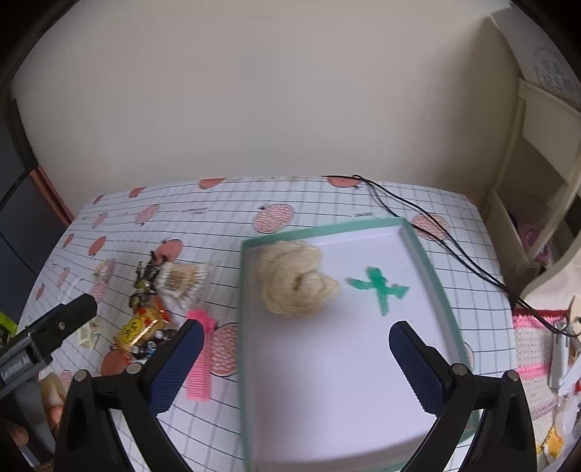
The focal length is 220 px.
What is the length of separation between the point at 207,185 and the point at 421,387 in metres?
0.499

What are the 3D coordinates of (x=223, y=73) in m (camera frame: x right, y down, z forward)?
(-0.137, -0.351, 0.307)

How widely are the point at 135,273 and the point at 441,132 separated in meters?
0.625

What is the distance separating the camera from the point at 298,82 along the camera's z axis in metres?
0.312

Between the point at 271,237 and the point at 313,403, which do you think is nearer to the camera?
the point at 313,403

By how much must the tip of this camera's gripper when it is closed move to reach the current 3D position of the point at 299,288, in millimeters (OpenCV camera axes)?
(4, -3, 97)

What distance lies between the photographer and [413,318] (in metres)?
0.223

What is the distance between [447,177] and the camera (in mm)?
376

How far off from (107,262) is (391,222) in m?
0.544

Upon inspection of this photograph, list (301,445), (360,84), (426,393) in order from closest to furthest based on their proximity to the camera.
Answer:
(426,393) → (301,445) → (360,84)

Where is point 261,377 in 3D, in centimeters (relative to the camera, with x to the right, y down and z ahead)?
(-3.4, 12.7, 20.8)

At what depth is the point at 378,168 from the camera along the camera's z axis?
1.355ft

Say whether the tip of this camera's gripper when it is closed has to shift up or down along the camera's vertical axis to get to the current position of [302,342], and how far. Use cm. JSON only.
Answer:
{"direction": "down", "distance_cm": 5.7}

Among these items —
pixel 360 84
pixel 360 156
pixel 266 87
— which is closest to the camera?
pixel 360 84

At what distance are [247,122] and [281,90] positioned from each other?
0.098 meters

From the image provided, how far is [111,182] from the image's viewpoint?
1.872ft

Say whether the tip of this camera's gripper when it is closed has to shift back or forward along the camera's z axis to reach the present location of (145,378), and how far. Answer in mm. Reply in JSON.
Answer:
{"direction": "back", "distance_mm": 73}

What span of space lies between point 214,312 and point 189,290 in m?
0.043

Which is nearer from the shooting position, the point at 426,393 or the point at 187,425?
the point at 426,393

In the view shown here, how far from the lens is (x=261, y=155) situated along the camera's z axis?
438 millimetres

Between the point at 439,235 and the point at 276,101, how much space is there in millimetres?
369

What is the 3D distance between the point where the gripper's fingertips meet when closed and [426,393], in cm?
8.5

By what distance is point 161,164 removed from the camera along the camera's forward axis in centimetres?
49.3

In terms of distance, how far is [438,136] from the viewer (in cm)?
32.0

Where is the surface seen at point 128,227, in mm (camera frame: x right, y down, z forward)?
(-392, -66, 418)

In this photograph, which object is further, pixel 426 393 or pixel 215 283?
pixel 215 283

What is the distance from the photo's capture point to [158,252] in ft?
1.141
